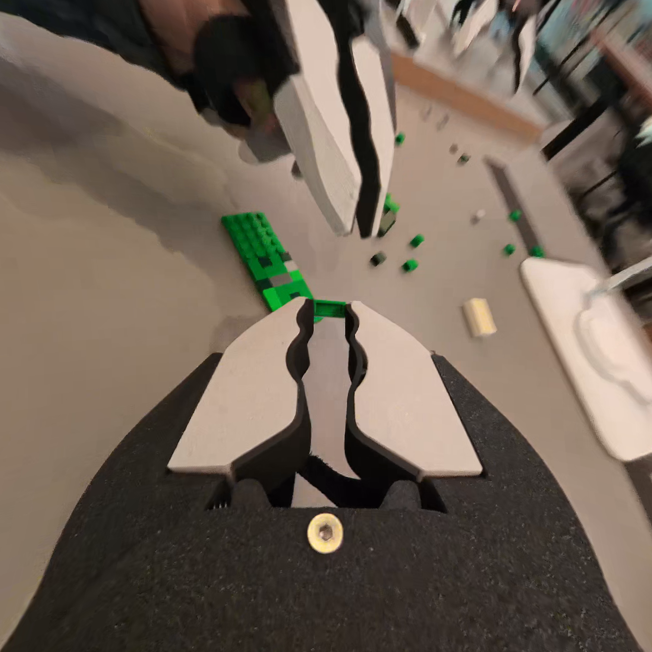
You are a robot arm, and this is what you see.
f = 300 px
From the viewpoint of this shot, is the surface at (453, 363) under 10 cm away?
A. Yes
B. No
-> B. No
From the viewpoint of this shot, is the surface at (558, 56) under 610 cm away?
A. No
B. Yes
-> B. Yes
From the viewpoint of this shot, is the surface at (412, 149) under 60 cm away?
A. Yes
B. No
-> A. Yes
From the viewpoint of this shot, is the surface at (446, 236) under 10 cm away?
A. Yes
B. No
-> B. No
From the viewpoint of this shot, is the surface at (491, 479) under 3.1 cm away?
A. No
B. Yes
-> A. No
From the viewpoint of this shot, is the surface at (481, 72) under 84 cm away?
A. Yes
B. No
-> A. Yes
